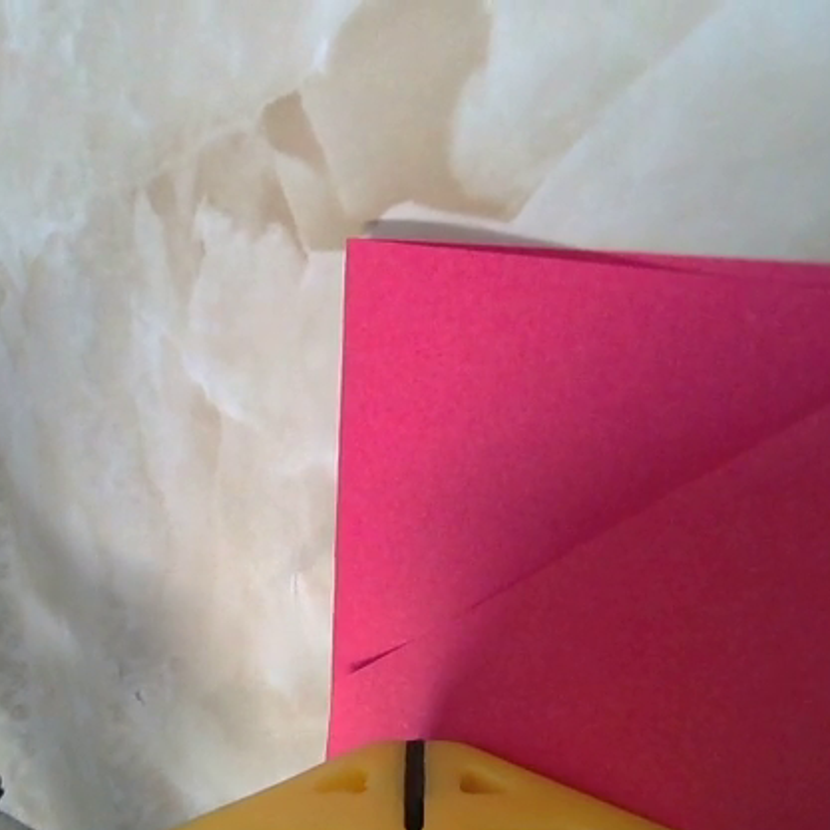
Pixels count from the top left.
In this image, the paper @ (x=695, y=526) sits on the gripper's right.
